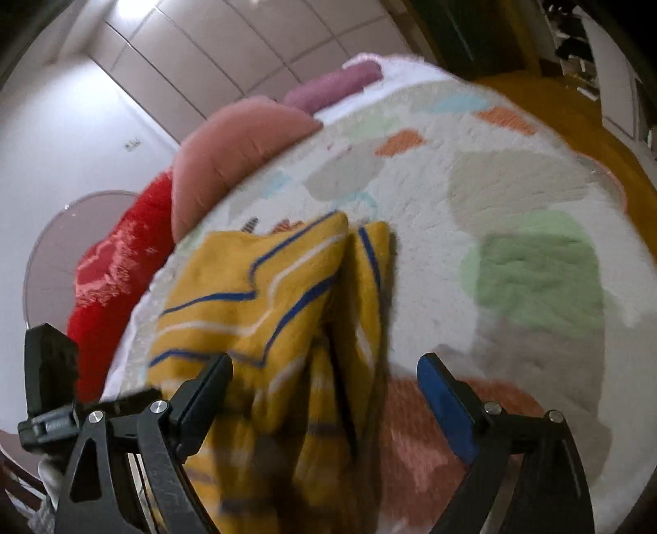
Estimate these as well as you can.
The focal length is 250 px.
The red pillow seen at (119, 263) — depth? 20.9 inches
The quilt seen at (513, 197) — depth? 5.3 inches
The spot at pixel (115, 307) — depth? 19.4 inches
The pink pillow seen at (238, 151) — depth? 18.1 inches
